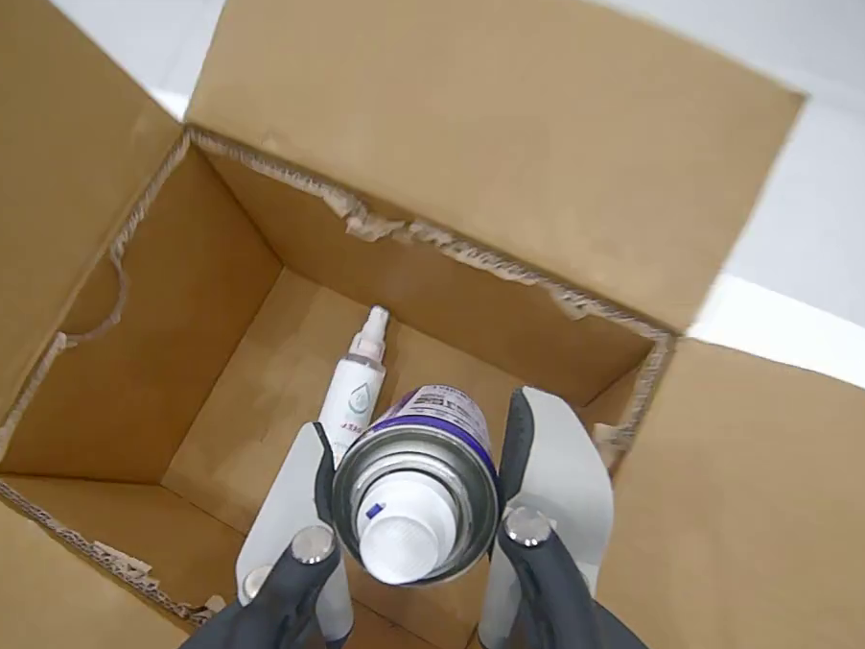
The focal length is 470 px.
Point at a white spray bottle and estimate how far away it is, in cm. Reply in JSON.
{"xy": [358, 380], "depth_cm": 35.7}
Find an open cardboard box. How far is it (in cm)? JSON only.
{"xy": [55, 351], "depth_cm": 26.1}
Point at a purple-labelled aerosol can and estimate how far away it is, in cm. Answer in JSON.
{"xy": [420, 493], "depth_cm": 9.8}
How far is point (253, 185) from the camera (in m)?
0.295
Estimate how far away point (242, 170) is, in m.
0.284
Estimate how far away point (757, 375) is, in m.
0.212
